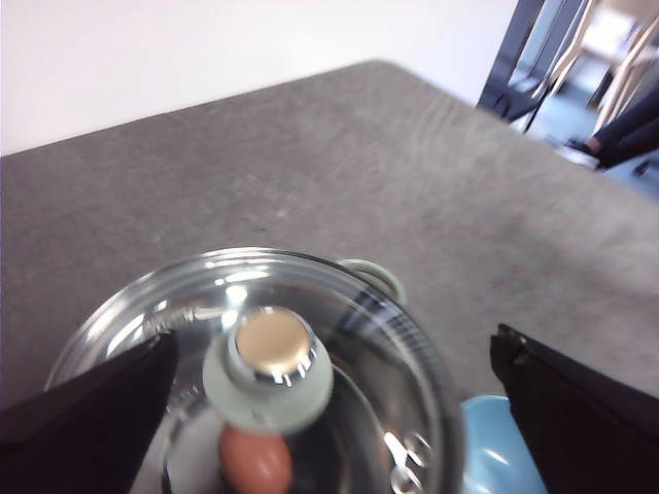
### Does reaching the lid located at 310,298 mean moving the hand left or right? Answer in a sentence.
To grasp the lid located at 310,298, the jaws have to slide left.

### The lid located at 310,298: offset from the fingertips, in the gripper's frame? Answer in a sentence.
Move the gripper 22 mm to the left, 95 mm down and 224 mm forward.

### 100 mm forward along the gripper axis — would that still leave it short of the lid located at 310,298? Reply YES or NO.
YES

